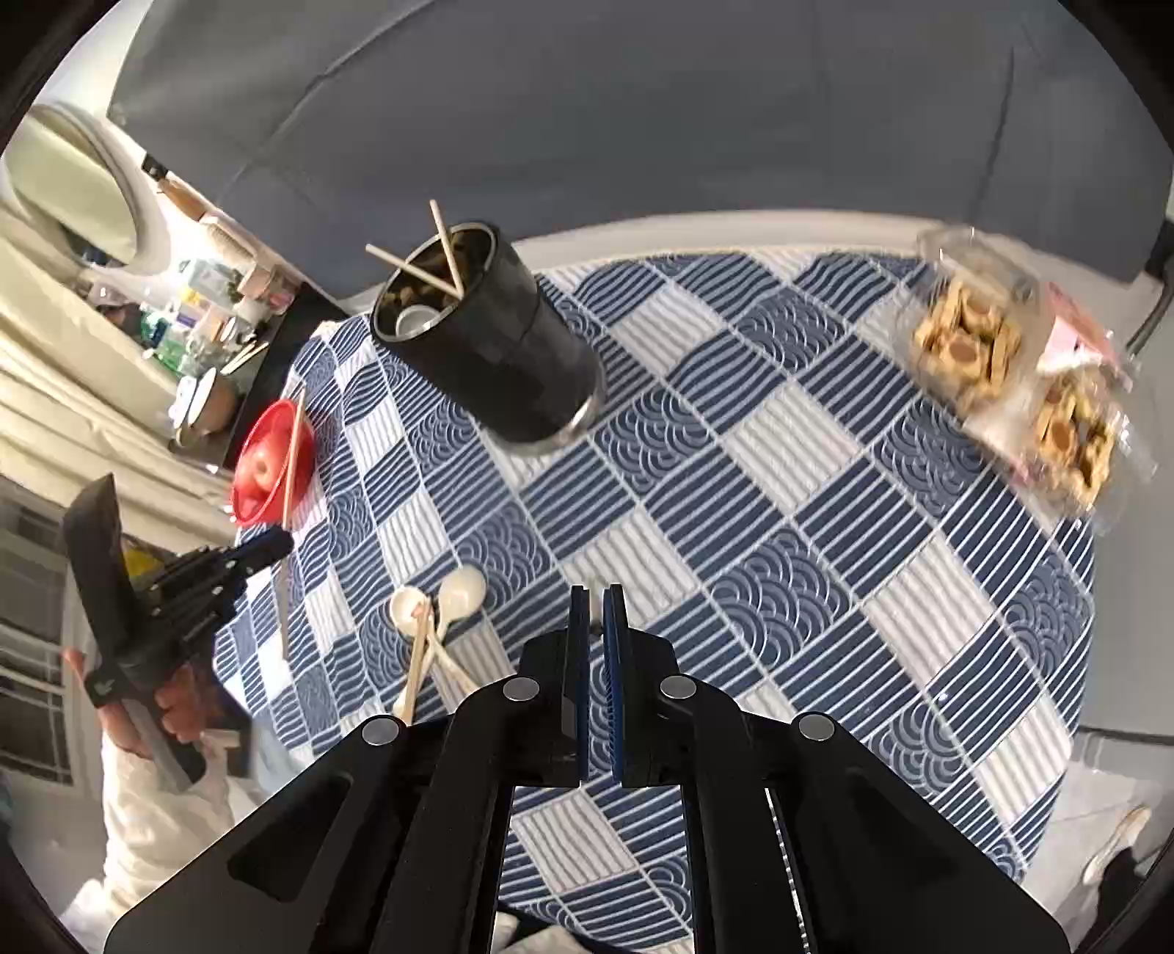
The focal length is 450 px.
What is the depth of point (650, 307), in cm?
38.0
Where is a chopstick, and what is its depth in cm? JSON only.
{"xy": [442, 230], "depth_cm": 26.7}
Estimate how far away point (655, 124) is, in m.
0.291
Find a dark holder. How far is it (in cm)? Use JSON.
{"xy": [499, 349], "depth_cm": 26.7}
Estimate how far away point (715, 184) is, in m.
0.341
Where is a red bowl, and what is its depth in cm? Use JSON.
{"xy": [279, 419], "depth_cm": 51.6}
